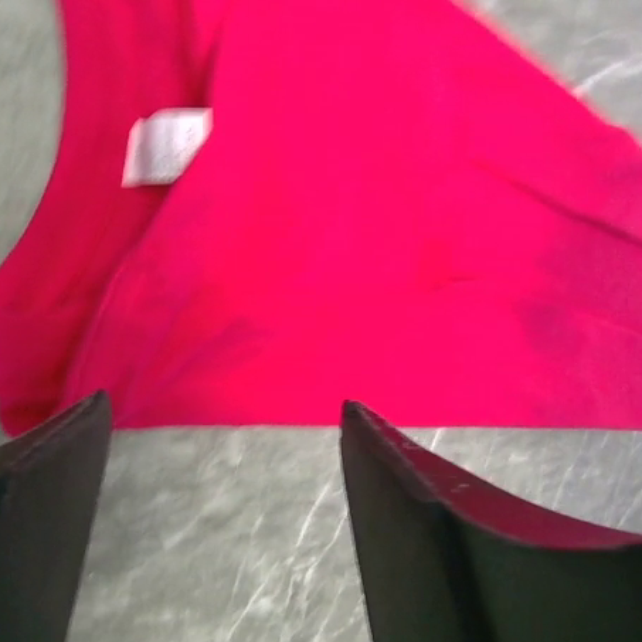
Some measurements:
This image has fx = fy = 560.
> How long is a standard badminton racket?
About 67 cm.
> can u tell if the white label located at [166, 145] is left or right of gripper
Left, as far as I can tell.
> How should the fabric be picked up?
Pinch an edge or fold gently and lift slowly.
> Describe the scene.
A bright pinkish-red piece of fabric with a small white tag lies on a grey, marble-patterned surface. Dark gripper fingers reach in from the bottom of the view. The picture is somewhat blurry.
> Along the approach direction, how far is the white label located at [166, 145] past the fingertips (centimeters)?
11.0 cm more.
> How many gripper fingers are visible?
Two gripper fingers are visible.
